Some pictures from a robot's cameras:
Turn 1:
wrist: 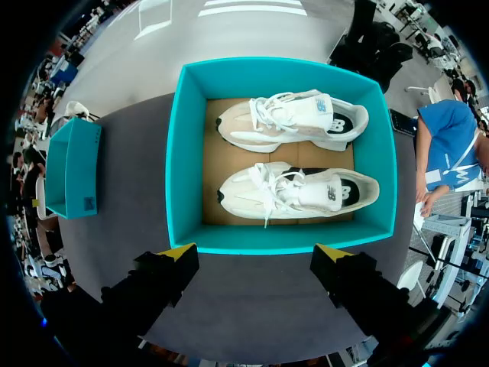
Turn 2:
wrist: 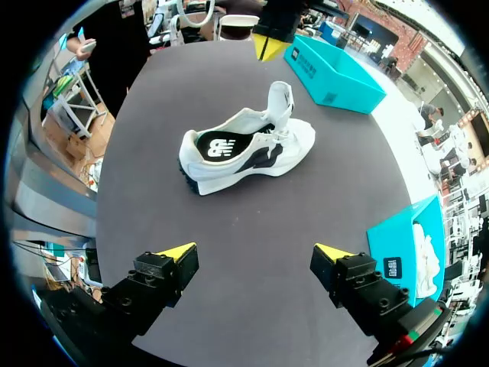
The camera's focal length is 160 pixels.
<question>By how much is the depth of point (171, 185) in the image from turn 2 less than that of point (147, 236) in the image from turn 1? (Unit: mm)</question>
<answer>49mm</answer>
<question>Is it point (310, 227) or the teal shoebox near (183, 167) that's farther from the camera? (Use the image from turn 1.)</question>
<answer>point (310, 227)</answer>
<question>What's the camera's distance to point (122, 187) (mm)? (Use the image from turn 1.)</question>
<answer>336mm</answer>
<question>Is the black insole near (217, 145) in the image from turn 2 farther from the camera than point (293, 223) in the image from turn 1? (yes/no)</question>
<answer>no</answer>
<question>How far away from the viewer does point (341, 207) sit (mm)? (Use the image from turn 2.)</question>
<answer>335mm</answer>
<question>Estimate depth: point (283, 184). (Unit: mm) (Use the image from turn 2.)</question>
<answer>330mm</answer>
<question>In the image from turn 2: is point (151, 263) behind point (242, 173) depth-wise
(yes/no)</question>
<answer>no</answer>
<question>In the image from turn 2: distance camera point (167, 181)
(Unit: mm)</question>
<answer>292mm</answer>
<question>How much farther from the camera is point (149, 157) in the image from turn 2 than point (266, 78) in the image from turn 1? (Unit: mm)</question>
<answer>48mm</answer>
